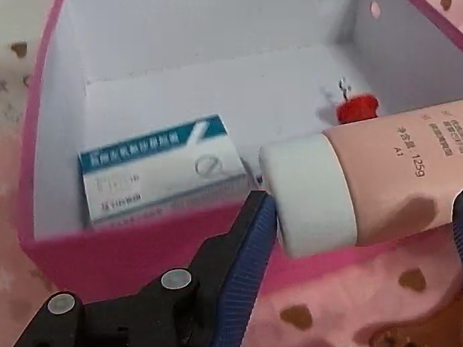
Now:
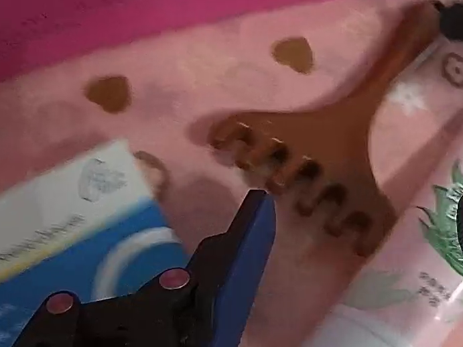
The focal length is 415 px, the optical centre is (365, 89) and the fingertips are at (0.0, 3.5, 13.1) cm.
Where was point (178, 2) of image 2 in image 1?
[332, 253]
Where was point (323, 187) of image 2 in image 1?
out of view
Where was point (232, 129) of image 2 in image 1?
[382, 337]
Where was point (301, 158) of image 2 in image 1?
out of view
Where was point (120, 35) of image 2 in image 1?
[299, 280]
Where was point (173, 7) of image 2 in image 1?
[329, 256]
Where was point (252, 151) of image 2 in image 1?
out of view
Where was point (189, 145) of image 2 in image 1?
[356, 345]
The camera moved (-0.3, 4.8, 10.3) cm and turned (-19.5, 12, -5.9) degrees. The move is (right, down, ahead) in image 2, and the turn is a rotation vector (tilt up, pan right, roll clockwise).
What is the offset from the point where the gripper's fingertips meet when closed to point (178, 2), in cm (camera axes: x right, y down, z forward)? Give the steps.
Match in image 1: (332, 253)
Lens distortion: too large to triangulate
Depth by eye ≈ 14.3 cm
Right of the camera ≈ -7.1 cm
Down from the camera ≈ -3.3 cm
Offset = (right, down, depth) − fingertips = (-7.1, -3.3, 14.3) − (0.0, 3.5, 13.1) = (-7.1, -6.8, 1.2) cm
Between the fingers? no
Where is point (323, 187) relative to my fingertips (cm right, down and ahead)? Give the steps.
Match in image 1: out of view, so can't triangulate
Depth by eye ≈ 13.6 cm
Right of the camera = (x − centre x) × depth / focal length = (323 − 365) × 13.6 / 415 = -1.4 cm
Down from the camera = (y − centre y) × depth / focal length = (187 − 89) × 13.6 / 415 = 3.2 cm
Offset = (right, down, depth) − fingertips = (-1.4, 3.2, 13.6) − (0.0, 3.5, 13.1) = (-1.4, -0.3, 0.5) cm
Between the fingers? maybe
